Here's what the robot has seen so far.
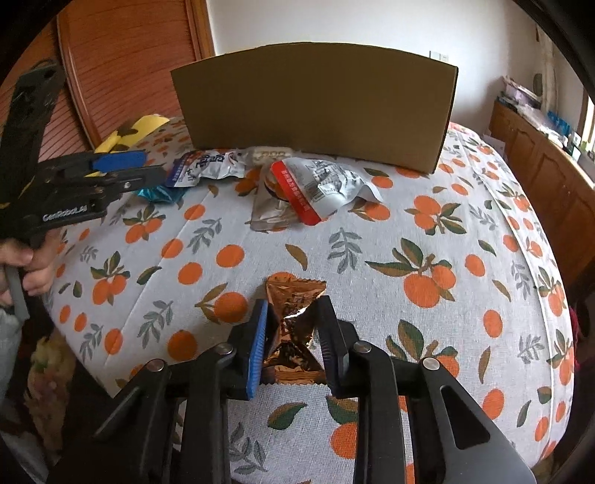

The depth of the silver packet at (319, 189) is 6 inches.
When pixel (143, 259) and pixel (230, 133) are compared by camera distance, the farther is pixel (230, 133).
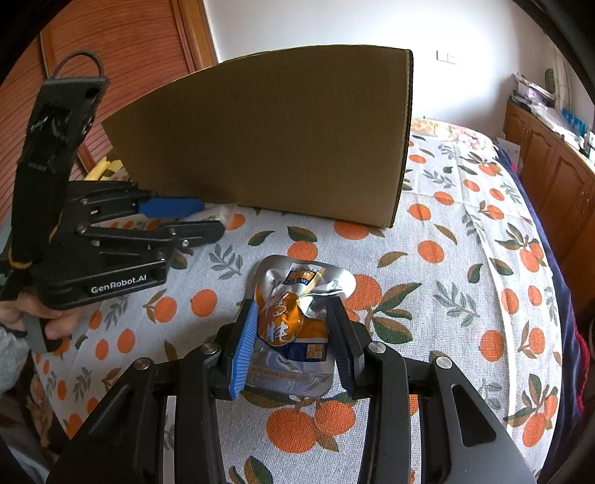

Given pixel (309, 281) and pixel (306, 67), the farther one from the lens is pixel (309, 281).
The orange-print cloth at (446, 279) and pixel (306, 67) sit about 6 inches from each other.
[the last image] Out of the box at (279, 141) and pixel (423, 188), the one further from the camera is pixel (423, 188).
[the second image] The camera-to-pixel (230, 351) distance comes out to 3 inches.
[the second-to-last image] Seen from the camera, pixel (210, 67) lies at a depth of 7 inches.
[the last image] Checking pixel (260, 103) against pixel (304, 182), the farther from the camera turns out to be pixel (304, 182).
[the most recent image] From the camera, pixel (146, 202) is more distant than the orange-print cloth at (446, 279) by 1 inch.
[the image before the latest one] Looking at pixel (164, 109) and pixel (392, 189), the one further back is pixel (164, 109).
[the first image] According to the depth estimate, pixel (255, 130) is 9 inches from the camera.
